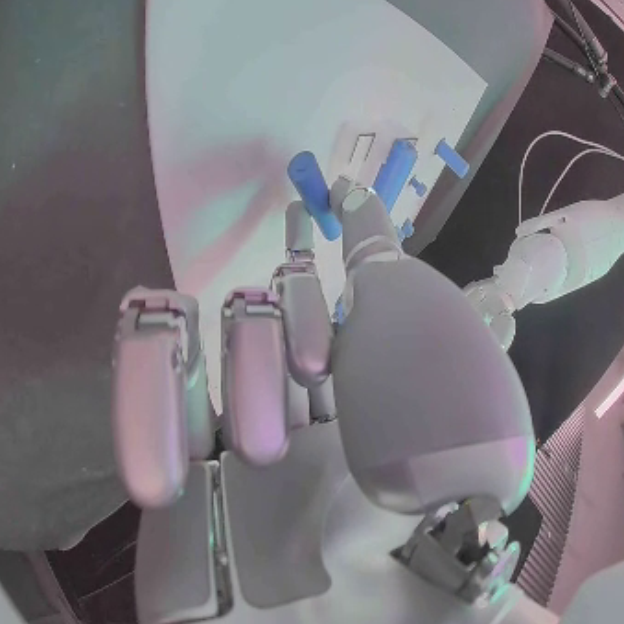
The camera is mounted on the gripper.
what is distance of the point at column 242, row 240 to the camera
approximately 150 mm
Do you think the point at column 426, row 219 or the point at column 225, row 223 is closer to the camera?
the point at column 225, row 223
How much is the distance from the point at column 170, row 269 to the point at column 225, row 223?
approximately 37 mm
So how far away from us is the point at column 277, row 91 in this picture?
approximately 94 mm
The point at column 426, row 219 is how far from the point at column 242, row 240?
approximately 458 mm
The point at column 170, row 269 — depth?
approximately 126 mm
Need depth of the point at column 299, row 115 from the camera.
approximately 111 mm
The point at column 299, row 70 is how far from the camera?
approximately 92 mm
